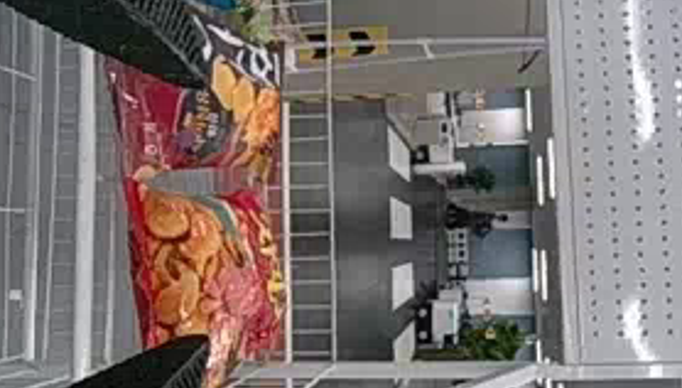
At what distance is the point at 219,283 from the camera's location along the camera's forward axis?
0.377 metres

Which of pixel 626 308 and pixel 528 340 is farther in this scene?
pixel 528 340

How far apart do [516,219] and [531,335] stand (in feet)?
6.063

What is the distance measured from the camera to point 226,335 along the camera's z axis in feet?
1.278

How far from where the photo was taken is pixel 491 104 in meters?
6.936

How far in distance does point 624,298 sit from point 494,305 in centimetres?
819.9

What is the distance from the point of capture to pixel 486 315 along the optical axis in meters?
8.261

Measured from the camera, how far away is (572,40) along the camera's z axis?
0.548 metres

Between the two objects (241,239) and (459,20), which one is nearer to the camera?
(241,239)

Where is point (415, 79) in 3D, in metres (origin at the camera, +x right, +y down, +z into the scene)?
(0.394, -0.589, 2.748)

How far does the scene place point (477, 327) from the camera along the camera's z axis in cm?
829.8

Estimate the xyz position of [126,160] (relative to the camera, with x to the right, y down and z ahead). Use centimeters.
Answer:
(-12.0, -1.8, 32.2)

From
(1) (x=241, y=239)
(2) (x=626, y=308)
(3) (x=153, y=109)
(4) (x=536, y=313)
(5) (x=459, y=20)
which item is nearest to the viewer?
(3) (x=153, y=109)

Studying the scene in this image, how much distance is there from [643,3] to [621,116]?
0.127 metres

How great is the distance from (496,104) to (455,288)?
3205mm

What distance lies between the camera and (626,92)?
0.529m

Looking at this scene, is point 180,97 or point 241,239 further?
point 241,239

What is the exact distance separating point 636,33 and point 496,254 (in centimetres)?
822.2

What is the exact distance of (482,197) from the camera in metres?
8.413

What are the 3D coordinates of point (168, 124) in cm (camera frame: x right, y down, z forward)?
(-10.4, -4.2, 34.5)

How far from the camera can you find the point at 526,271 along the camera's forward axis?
26.763ft

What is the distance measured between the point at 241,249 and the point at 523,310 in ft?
27.650

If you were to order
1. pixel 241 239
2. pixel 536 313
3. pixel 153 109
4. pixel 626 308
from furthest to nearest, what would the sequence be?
1. pixel 536 313
2. pixel 626 308
3. pixel 241 239
4. pixel 153 109
